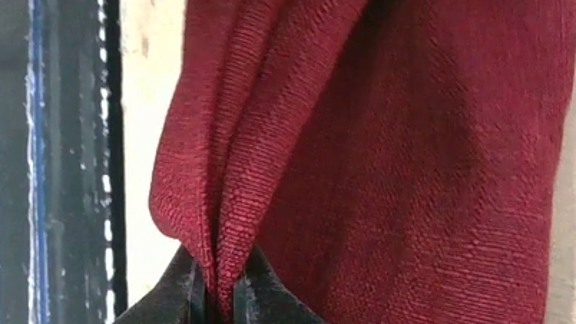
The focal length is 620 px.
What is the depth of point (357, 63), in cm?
14.3
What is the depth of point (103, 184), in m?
0.28
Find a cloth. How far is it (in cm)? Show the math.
Pixel: (360, 139)
Edge pixels: (168, 116), (558, 152)
Span in the image = √((558 - 168)² + (152 - 116)²) = 392 px
Physical span ≈ 8.3 cm
Depth = focal length · physical span / span in the image = 620 · 8.3 / 392 = 13.1 cm
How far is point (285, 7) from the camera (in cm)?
12.0
